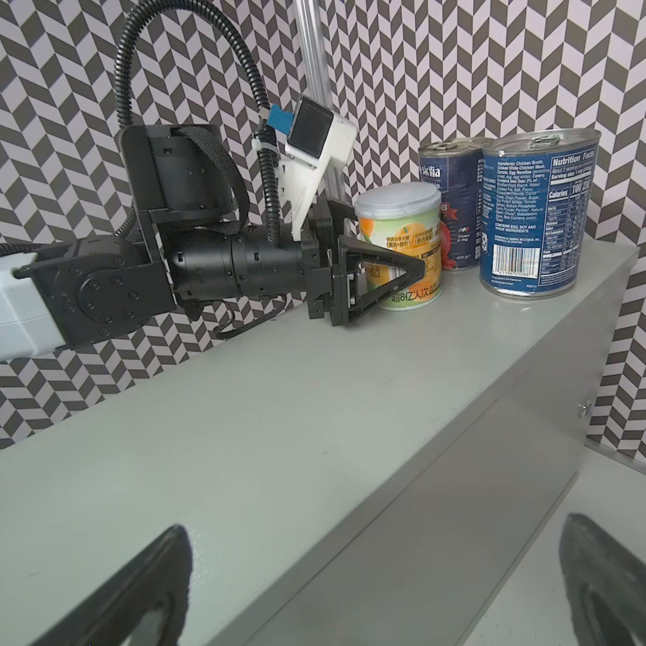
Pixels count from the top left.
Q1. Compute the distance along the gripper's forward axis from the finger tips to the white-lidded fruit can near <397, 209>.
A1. Around 0.242 m

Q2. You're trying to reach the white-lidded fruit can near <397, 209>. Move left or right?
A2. Right

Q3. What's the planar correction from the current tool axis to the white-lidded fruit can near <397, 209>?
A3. 0.028 m to the right; 0.048 m up

